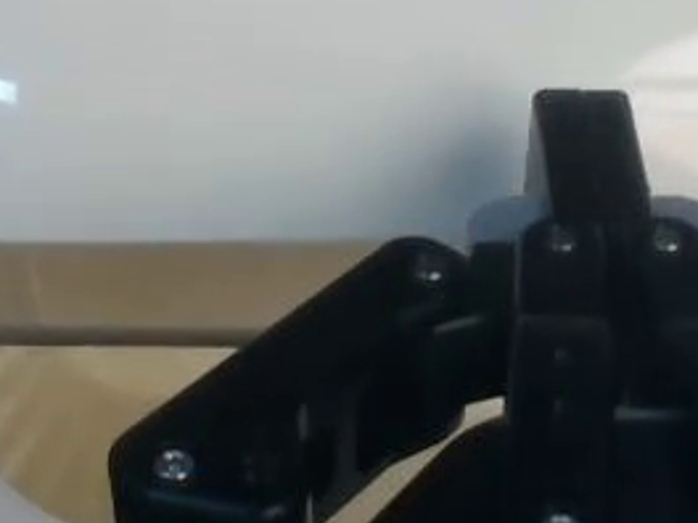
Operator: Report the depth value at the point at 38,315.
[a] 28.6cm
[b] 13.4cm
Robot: [a]
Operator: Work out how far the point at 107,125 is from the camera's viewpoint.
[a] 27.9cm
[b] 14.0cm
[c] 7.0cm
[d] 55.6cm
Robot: [a]
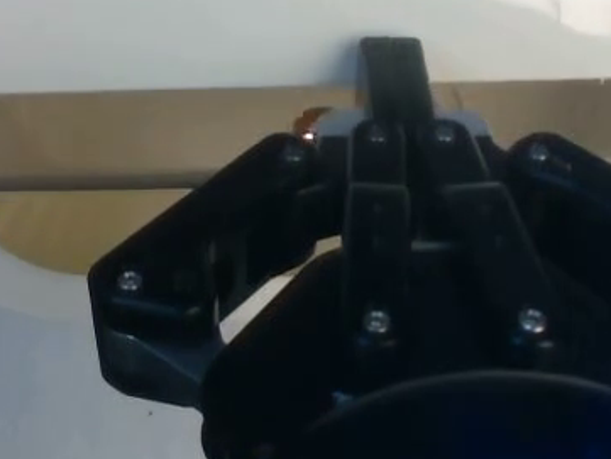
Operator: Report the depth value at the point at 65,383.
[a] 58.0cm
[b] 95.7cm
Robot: [a]
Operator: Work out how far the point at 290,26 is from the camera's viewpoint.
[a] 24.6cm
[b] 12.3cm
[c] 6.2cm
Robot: [a]
